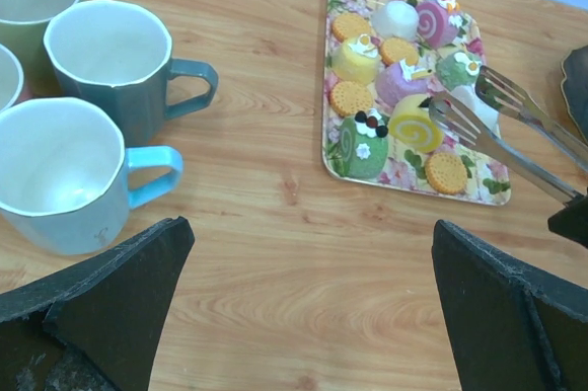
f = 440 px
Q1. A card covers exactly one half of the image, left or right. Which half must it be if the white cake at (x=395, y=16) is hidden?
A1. right

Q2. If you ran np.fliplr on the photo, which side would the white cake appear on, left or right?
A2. left

